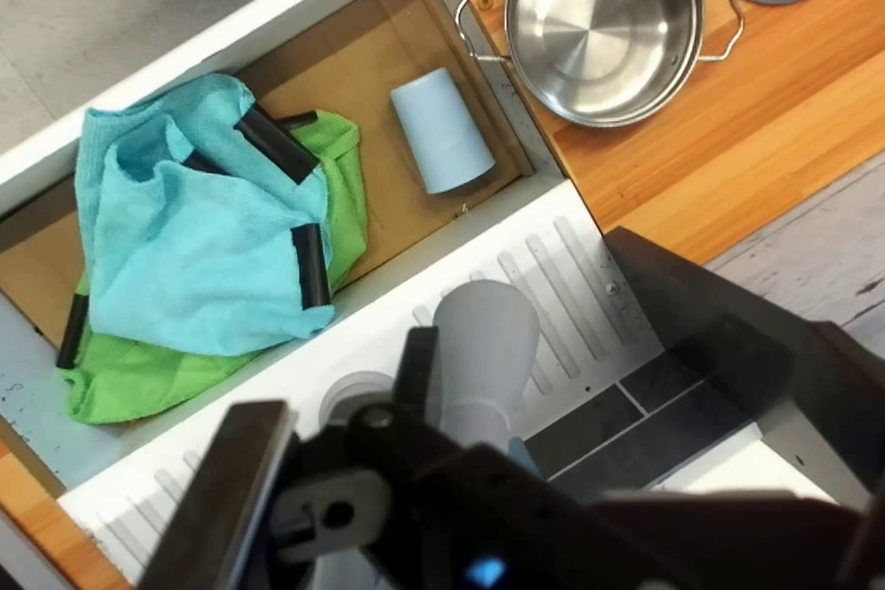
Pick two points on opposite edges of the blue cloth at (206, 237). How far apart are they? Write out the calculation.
True size ≈ 15.5 cm
Edges: (189, 82), (219, 354)
Size in the image = √((219 − 189)² + (354 − 82)²) = 274 px
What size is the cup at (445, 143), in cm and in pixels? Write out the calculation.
True size ≈ 6.6 cm
Edges: (416, 80), (464, 184)
Size in the image = √((464 − 416)² + (184 − 80)²) = 115 px
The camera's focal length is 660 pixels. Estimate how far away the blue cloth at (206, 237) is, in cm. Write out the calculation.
Distance from the camera = focal length × true size ÷ size in the image = 660 × 15.5 ÷ 274 = 37.3 cm
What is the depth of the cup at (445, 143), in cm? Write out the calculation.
Distance from the camera = focal length × true size ÷ size in the image = 660 × 6.6 ÷ 115 = 37.9 cm
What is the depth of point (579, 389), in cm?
37.5
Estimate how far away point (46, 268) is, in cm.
40.9
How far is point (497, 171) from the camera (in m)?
0.440
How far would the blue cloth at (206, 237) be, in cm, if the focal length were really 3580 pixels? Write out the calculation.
Distance from the camera = focal length × true size ÷ size in the image = 3580 × 15.5 ÷ 274 = 202.5 cm
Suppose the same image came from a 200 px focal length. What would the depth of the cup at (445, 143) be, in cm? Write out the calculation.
Distance from the camera = focal length × true size ÷ size in the image = 200 × 6.6 ÷ 115 = 11.5 cm
